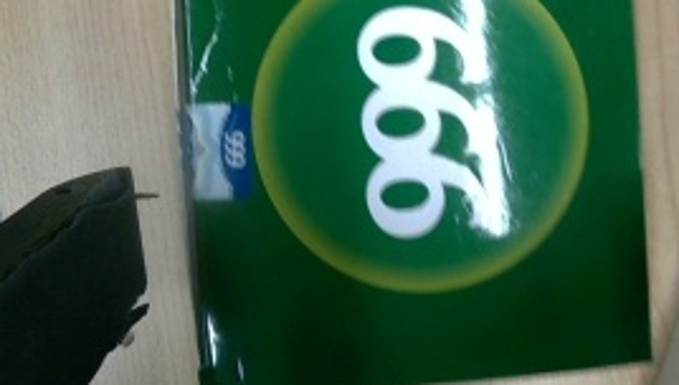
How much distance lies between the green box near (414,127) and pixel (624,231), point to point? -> 38mm
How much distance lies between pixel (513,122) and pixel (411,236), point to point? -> 24mm
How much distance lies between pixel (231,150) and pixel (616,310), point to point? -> 67mm
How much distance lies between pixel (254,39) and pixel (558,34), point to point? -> 48mm
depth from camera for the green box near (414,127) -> 86mm
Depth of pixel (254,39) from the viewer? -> 85mm
